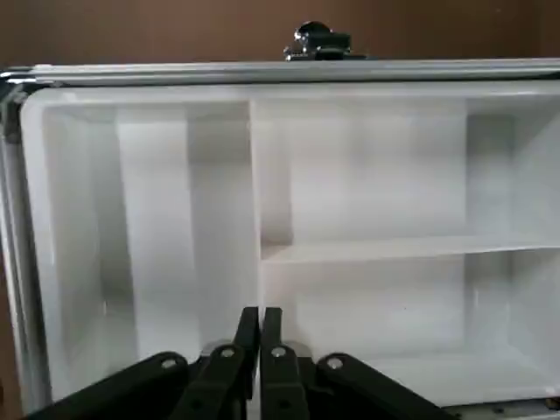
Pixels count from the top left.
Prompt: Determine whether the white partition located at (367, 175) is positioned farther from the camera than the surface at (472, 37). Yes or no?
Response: No

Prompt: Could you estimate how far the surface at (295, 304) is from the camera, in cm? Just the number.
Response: 18.0

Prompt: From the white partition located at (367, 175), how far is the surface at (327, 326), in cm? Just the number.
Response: 8.3

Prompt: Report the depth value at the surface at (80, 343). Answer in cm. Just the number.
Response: 14.3

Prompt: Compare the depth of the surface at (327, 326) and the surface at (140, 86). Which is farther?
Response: surface at (327, 326)

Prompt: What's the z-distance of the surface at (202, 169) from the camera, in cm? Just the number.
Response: 16.8

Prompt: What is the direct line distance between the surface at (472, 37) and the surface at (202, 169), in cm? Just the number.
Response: 22.9

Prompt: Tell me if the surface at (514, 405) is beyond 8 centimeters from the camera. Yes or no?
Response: Yes

